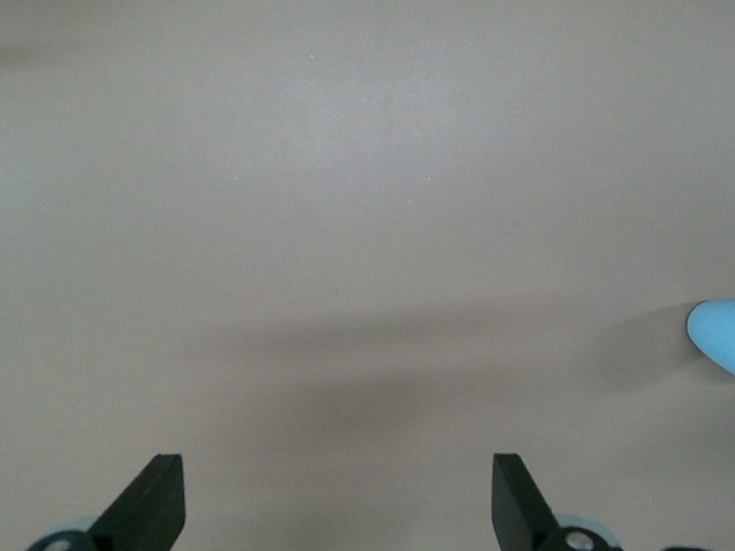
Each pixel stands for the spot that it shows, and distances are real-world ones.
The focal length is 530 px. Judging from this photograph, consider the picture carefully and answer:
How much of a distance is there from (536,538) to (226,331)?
1.630 feet

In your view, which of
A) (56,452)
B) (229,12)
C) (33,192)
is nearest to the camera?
(229,12)

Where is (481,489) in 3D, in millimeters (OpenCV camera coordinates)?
(130, 245, 601)

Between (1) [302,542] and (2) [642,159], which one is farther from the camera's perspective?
(1) [302,542]

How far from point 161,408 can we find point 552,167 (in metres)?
0.498

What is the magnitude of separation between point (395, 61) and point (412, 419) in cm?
37.9

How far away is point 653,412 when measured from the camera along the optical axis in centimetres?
57.8

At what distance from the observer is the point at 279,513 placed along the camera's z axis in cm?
61.4

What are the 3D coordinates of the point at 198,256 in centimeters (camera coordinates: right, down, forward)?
(-17.9, -2.0, 55.7)

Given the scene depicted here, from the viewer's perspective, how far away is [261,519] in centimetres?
61.6

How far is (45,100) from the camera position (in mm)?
530

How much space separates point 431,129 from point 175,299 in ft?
1.065

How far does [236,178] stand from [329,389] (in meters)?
0.248

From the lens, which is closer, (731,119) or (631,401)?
(731,119)

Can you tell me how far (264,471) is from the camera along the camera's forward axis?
604 mm

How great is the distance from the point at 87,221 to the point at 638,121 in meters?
0.578

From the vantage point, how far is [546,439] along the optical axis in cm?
58.7

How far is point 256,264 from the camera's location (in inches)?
21.94

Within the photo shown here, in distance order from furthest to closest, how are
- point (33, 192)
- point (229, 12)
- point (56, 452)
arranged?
point (56, 452) → point (33, 192) → point (229, 12)

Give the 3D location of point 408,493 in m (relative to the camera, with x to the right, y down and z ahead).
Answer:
(0.047, 0.250, 0.604)

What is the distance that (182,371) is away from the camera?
583 mm

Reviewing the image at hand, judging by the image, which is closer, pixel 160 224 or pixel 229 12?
pixel 229 12

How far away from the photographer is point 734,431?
22.87 inches
